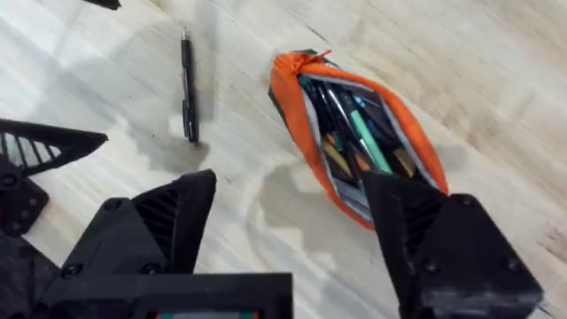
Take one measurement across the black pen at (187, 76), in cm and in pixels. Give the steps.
True size ≈ 14.3 cm
Edge pixels: (184, 28), (192, 141)
Size in pixels = √((192 - 184)² + (141 - 28)²) = 113 px
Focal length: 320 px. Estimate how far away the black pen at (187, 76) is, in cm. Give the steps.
Depth = focal length × true size / size in pixels = 320 × 14.3 / 113 = 40.5 cm
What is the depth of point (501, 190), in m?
0.373
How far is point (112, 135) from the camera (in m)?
0.423
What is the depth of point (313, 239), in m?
0.399
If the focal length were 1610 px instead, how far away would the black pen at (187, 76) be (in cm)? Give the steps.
Depth = focal length × true size / size in pixels = 1610 × 14.3 / 113 = 203.7 cm
